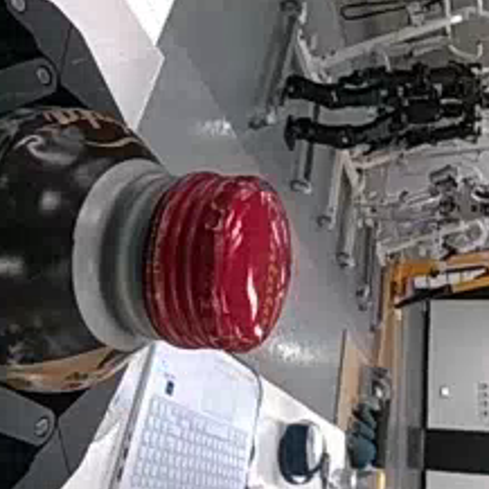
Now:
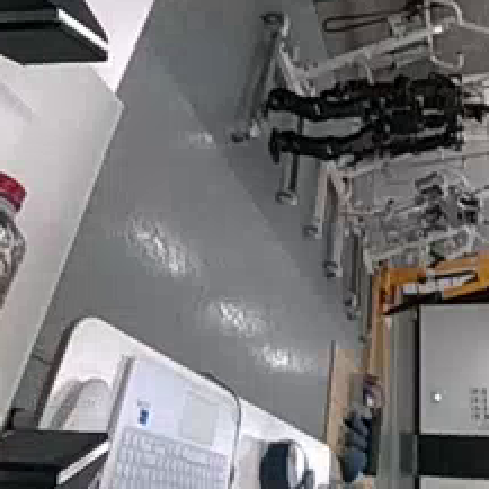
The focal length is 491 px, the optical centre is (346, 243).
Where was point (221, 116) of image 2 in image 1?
[239, 101]
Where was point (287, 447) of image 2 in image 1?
[306, 428]
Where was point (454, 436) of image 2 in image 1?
[460, 431]
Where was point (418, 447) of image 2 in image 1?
[424, 441]
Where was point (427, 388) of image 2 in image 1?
[434, 382]
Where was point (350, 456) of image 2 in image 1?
[359, 446]
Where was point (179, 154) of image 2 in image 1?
[196, 138]
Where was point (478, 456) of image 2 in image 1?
[486, 451]
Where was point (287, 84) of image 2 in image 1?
[303, 72]
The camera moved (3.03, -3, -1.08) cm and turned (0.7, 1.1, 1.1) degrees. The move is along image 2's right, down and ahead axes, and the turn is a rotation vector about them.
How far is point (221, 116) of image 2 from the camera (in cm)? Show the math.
Same point in image 1: (239, 101)
Lens distortion: small
Without the rotation = (239, 101) rotated by (-0.7, -1.1, -1.1) degrees = (227, 109)
Disparity in y = 109 - 116 = -7 px, too small to triangulate
Depth ≈ 258.3 cm
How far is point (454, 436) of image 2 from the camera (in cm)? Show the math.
Same point in image 1: (460, 431)
Lens distortion: small
Without the rotation = (460, 431) rotated by (-0.7, -1.1, -1.1) degrees = (454, 435)
Disparity in y = 435 - 436 = -1 px, too small to triangulate
Depth ≈ 819.5 cm
